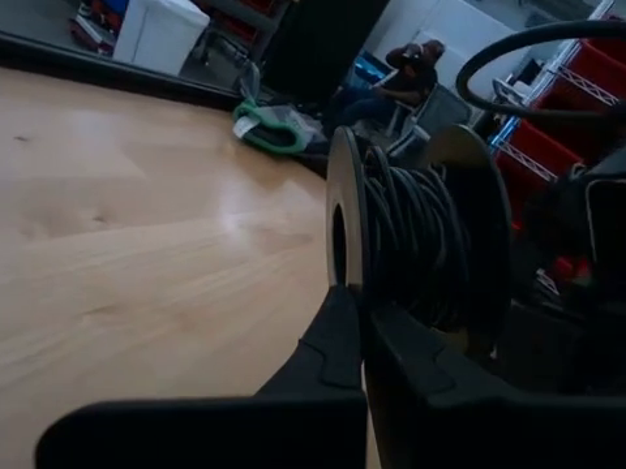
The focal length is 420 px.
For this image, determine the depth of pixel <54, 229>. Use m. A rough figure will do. 0.19 m.
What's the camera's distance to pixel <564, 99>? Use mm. 1550 mm.
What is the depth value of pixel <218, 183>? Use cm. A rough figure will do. 32 cm.
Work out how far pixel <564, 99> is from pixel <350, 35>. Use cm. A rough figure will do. 254 cm.
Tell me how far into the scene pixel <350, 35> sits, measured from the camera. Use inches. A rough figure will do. 145 in.
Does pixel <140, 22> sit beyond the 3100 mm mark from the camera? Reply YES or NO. NO.
